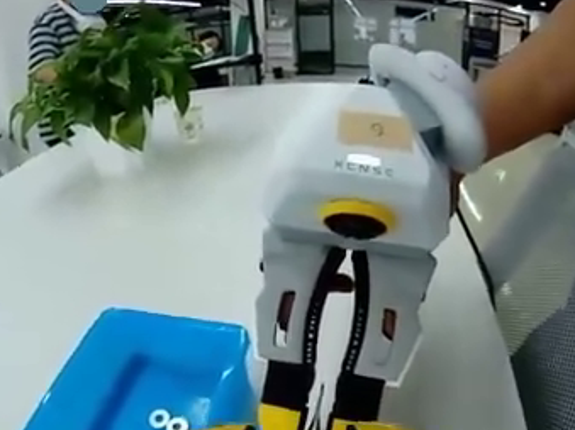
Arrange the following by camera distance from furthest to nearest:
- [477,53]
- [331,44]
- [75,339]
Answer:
[331,44] → [477,53] → [75,339]

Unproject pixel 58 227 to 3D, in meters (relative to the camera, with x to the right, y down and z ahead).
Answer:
(-0.373, 0.008, 0.499)

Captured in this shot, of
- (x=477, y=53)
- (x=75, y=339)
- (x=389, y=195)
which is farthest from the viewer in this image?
(x=477, y=53)

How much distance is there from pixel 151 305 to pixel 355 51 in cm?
633.7

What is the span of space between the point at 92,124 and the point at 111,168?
0.596ft

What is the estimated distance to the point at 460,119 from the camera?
0.375ft

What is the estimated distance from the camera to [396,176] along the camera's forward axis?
11.0 centimetres

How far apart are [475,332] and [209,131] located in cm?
82.2

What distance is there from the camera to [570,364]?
20.6cm

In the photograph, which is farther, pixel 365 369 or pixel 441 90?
pixel 365 369

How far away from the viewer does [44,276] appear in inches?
14.95

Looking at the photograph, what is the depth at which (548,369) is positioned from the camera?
23.0 cm

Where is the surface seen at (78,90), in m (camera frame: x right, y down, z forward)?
(-0.370, -0.235, 0.538)

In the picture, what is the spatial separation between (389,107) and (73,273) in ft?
1.352

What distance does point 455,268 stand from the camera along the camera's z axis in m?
0.356

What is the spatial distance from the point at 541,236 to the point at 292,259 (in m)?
0.287

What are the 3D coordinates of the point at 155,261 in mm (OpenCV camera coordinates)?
(-155, 51, 396)

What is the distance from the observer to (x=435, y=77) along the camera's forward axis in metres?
0.116

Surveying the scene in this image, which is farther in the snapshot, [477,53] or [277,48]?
[277,48]

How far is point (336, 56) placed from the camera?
5890 millimetres

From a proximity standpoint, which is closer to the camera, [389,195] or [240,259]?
[389,195]

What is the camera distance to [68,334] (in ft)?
0.960

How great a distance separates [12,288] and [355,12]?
6394 mm
